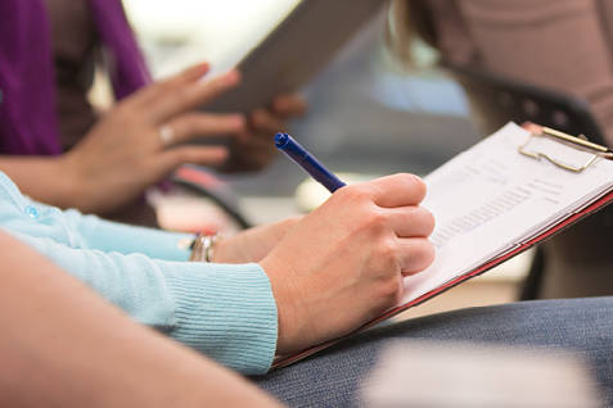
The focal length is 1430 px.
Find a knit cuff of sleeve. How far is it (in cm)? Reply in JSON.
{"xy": [224, 313], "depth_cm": 81.3}
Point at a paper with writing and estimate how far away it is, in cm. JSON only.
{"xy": [505, 200], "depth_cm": 89.0}
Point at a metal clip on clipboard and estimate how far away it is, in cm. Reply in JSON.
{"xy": [569, 141], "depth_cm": 91.2}
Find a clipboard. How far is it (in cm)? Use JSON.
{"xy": [530, 243], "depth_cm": 82.7}
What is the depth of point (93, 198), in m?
1.290
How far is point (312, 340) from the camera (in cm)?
82.9
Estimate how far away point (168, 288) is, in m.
0.815
